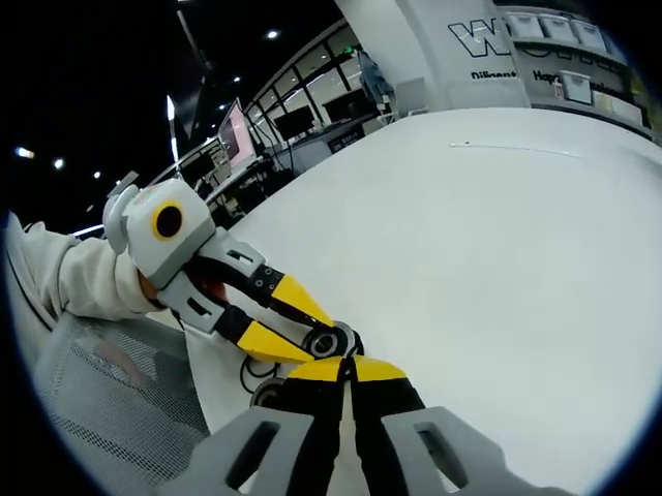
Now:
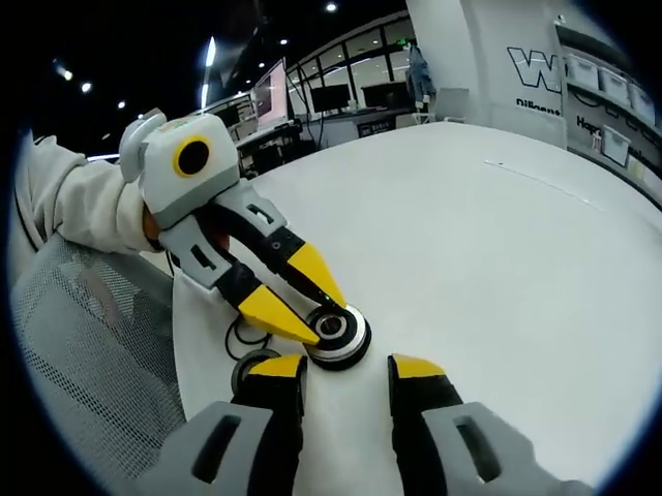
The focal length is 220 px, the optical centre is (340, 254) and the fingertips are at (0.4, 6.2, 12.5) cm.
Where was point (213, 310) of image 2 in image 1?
[225, 353]
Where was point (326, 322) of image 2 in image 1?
[320, 342]
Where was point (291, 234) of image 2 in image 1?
[270, 269]
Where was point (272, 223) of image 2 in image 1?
[252, 263]
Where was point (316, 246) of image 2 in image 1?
[293, 276]
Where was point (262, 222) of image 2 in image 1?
[243, 264]
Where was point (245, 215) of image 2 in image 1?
[227, 261]
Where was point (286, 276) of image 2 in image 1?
[276, 308]
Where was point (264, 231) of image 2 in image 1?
[246, 273]
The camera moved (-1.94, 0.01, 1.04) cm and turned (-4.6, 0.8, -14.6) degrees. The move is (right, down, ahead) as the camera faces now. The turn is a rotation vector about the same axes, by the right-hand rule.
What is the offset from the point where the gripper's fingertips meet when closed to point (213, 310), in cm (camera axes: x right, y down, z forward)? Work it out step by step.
Match in image 1: (225, 353)
Lens distortion: too large to triangulate
Depth by eye ≈ 18.6 cm
Right of the camera ≈ -12.5 cm
Down from the camera ≈ 5.6 cm
From the fingertips = (right, down, depth) − fingertips = (-12.5, 5.6, 18.6) − (0.4, 6.2, 12.5) = (-12.9, -0.6, 6.1) cm
Would closing now pinch that exact spot? no
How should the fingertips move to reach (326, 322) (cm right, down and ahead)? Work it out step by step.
Match in image 1: (320, 342)
Lens distortion: too large to triangulate
Depth by eye ≈ 13.1 cm
Right of the camera ≈ -0.9 cm
Down from the camera ≈ 4.2 cm
From the fingertips = (right, down, depth) − fingertips = (-0.9, 4.2, 13.1) − (0.4, 6.2, 12.5) = (-1.3, -2.0, 0.6) cm
Would closing now pinch that exact spot? no
